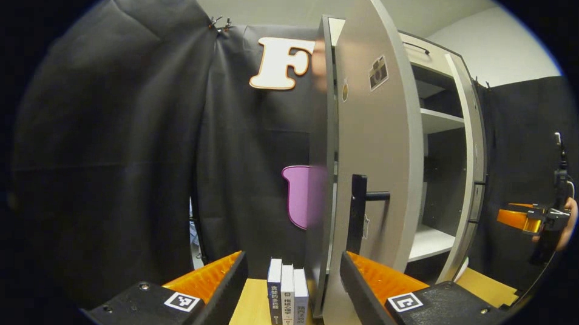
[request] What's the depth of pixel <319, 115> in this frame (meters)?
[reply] Approx. 0.488 m.
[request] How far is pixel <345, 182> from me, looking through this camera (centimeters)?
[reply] Approx. 32.6 cm.
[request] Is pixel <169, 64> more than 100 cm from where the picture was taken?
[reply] No.
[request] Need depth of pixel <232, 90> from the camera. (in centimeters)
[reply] Approx. 71.5 cm.
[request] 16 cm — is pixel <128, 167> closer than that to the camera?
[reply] No.
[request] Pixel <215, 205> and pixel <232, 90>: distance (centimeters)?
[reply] Approx. 52.2 cm.
